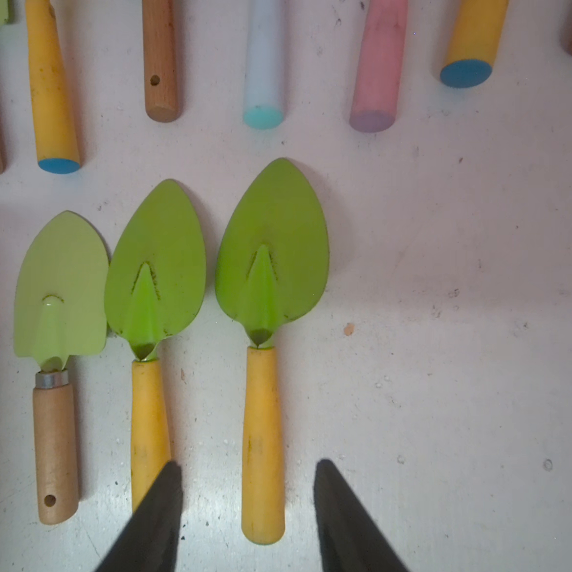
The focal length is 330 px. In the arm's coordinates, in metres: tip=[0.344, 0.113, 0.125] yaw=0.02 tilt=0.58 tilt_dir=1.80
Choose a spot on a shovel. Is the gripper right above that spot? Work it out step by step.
Shovel: pixel (64, 267)
Where the gripper would land: (269, 407)
Error right in the picture ≈ -0.139 m
Error up in the picture ≈ 0.079 m
Picture right, in the arm's axes = (cos(yaw), sin(yaw)) = (cos(0.02), sin(0.02)) = (1.000, 0.020)
Picture up, in the arm's axes = (-sin(yaw), cos(yaw)) = (-0.020, 1.000)
Move = error right * picture right + error up * picture up = -0.139 * (1.000, 0.020) + 0.079 * (-0.020, 1.000) = (-0.141, 0.076) m
Target = tip + move = (0.344, 0.113) + (-0.141, 0.076) = (0.203, 0.189) m
Length of the move = sqrt((-0.141)^2 + 0.076^2) = 0.160 m
Lined up (within 0.02 m)? 0.160 >= 0.02, so no
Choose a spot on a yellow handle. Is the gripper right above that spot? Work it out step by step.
Yellow handle: pixel (263, 453)
Where the gripper would land: (269, 407)
Error right in the picture ≈ -0.002 m
Error up in the picture ≈ -0.023 m
Picture right, in the arm's axes = (cos(yaw), sin(yaw)) = (cos(0.02), sin(0.02)) = (1.000, 0.020)
Picture up, in the arm's axes = (-sin(yaw), cos(yaw)) = (-0.020, 1.000)
Move = error right * picture right + error up * picture up = -0.002 * (1.000, 0.020) + (-0.023) * (-0.020, 1.000) = (-0.002, -0.023) m
Target = tip + move = (0.344, 0.113) + (-0.002, -0.023) = (0.342, 0.090) m
Length of the move = sqrt((-0.002)^2 + (-0.023)^2) = 0.023 m
Lined up (within 0.02 m)? 0.023 >= 0.02, so no
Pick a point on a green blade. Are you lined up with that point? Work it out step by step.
Green blade: pixel (273, 259)
Where the gripper would land: (269, 407)
Error right in the picture ≈ 0.003 m
Error up in the picture ≈ 0.078 m
Picture right, in the arm's axes = (cos(yaw), sin(yaw)) = (cos(0.02), sin(0.02)) = (1.000, 0.020)
Picture up, in the arm's axes = (-sin(yaw), cos(yaw)) = (-0.020, 1.000)
Move = error right * picture right + error up * picture up = 0.003 * (1.000, 0.020) + 0.078 * (-0.020, 1.000) = (0.001, 0.078) m
Target = tip + move = (0.344, 0.113) + (0.001, 0.078) = (0.345, 0.191) m
Length of the move = sqrt(0.001^2 + 0.078^2) = 0.078 m
Lined up (within 0.02 m)? 0.078 >= 0.02, so no
